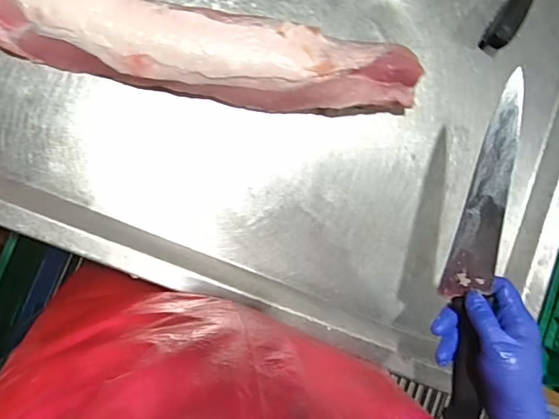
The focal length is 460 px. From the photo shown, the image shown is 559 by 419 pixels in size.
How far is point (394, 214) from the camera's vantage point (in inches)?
24.02

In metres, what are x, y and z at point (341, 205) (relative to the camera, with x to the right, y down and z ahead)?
(0.079, -0.007, 0.600)

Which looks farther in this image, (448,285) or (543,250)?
(543,250)

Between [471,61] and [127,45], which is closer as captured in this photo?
[127,45]

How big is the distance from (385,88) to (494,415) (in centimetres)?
35.7

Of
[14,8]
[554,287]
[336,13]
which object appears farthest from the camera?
[554,287]

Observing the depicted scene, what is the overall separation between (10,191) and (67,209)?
65 mm

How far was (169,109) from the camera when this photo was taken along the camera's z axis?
57.4cm

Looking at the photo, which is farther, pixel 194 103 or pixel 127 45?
pixel 194 103

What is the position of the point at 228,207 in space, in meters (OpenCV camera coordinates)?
(-0.064, -0.004, 0.583)

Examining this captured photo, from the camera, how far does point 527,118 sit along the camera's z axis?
2.105 ft

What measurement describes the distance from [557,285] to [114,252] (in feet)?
3.123

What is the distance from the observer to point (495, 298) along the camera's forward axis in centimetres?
47.7

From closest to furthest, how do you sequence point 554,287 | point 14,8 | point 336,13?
point 14,8, point 336,13, point 554,287

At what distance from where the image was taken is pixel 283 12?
58.5 centimetres

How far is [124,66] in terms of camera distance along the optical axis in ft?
1.679

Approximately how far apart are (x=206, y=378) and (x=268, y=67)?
339 mm

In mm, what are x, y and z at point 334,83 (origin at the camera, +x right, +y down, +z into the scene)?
(64, -151, 539)

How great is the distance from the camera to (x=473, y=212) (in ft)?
1.581

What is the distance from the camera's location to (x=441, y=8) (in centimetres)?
61.0

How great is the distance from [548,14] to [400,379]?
0.525m

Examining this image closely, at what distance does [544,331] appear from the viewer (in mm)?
1032

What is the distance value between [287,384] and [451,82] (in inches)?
18.20
